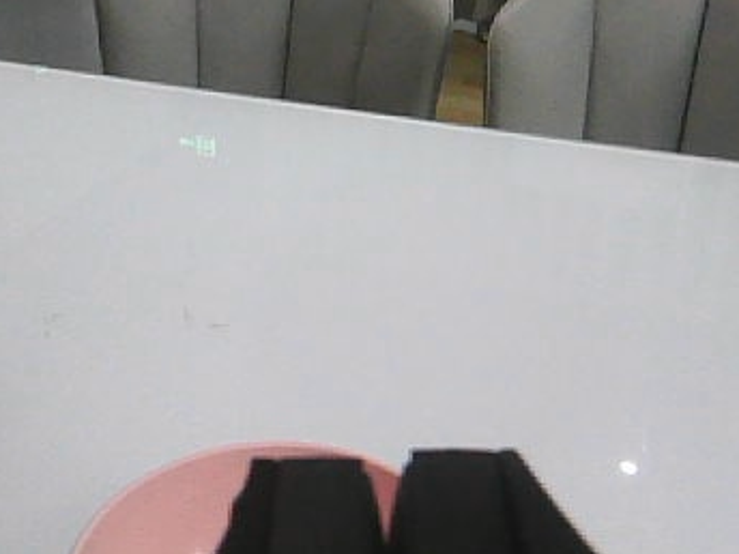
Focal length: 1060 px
- lens-to-spot at (387, 239) distance (cm): 73
- the spot at (230, 13) depth (cm): 147
- the spot at (566, 492) range from camera (cm): 49
- which nearer the spot at (654, 351) or the spot at (127, 121): spot at (654, 351)
- the spot at (325, 97) or the spot at (714, 331) farther away: spot at (325, 97)
